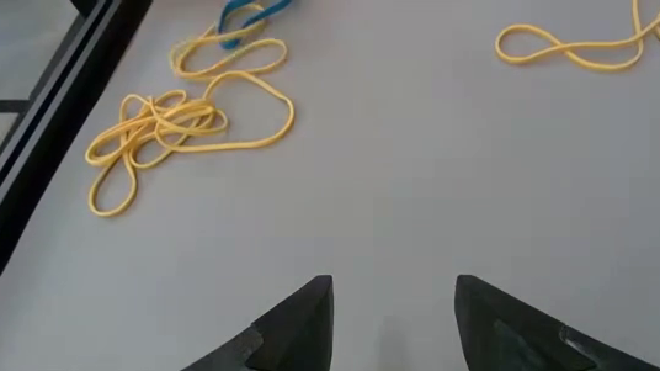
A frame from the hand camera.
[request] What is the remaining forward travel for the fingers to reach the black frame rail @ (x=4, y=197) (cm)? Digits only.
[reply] 11.0
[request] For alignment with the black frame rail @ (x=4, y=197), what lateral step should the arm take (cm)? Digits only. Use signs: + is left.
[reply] +20.3
